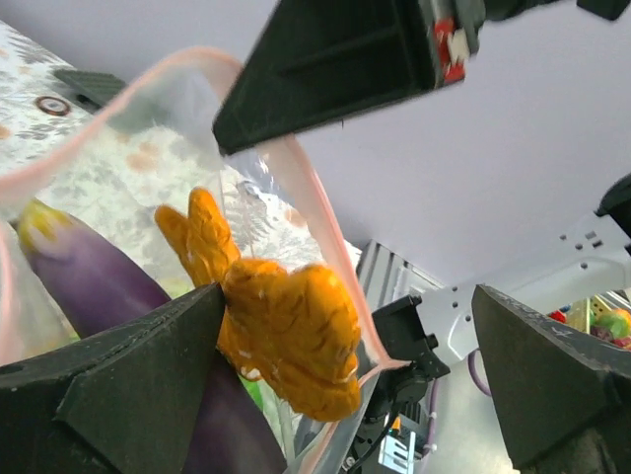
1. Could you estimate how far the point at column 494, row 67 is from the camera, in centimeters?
55.7 cm
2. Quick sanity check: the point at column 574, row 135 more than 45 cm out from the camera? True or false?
true
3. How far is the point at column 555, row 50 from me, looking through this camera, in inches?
20.7 in
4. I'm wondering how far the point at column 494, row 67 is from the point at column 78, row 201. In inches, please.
21.6 in
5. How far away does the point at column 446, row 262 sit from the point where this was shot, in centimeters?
75.0 cm
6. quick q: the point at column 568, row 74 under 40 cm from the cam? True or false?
false
